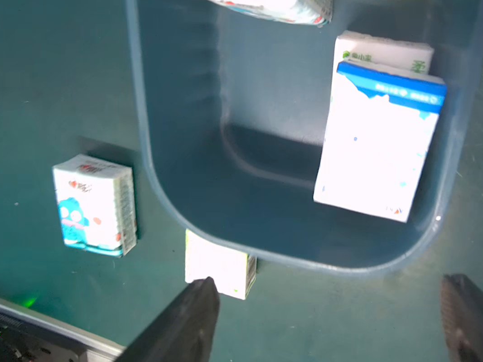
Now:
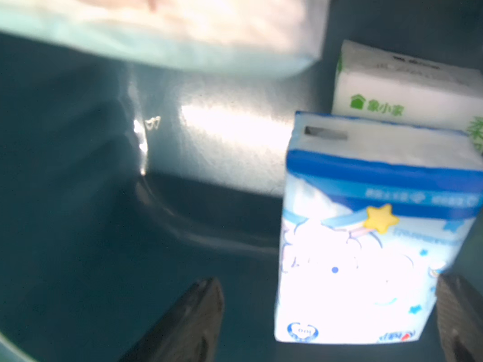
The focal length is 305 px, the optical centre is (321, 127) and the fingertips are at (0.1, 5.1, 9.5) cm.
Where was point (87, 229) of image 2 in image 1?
[198, 140]
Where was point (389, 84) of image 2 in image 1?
[363, 43]
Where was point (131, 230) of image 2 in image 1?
[218, 153]
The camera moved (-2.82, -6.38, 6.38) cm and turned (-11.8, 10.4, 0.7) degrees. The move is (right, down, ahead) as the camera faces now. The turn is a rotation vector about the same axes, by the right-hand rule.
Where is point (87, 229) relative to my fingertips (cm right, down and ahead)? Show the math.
Match in image 1: (198, 140)
Lens distortion: small
With the camera's turn undone = (198, 140) rotated by (11.8, -10.4, -0.7) degrees = (125, 77)
Shift in y = 77 − 229 = -152 px
Pixels from centre = 77 − 127 = -50 px
Depth = (focal length × move down − pixels from centre × move ahead) / shift = (305 × (-6.38) − (-50) × 6.38) / (-152) = (-1945.9 − (-319)) / (-152) = -1626.9 / (-152) = 10.7 cm
Right of the camera ≈ -8.3 cm
Down from the camera ≈ 3.4 cm
From the fingertips = (right, down, depth) − fingertips = (-8.3, 3.4, 10.7) − (0.1, 5.1, 9.5) = (-8.4, -1.7, 1.2) cm
Is that point where the fingertips would close? no
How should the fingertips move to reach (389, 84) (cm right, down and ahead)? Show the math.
Match in image 1: (363, 43)
Lens distortion: small, but non-square pixels can throw off triangulation
Depth ≈ 8.5 cm
Right of the camera = (x − centre x) × depth / focal length = (389 − 321) × 8.5 / 305 = 1.9 cm
Down from the camera = (y − centre y) × depth / focal length = (84 − 127) × 8.5 / 305 = -1.2 cm
From the fingertips = (right, down, depth) − fingertips = (1.9, -1.2, 8.5) − (0.1, 5.1, 9.5) = (1.8, -6.3, -1.0) cm
Is that point where the fingertips would close? no
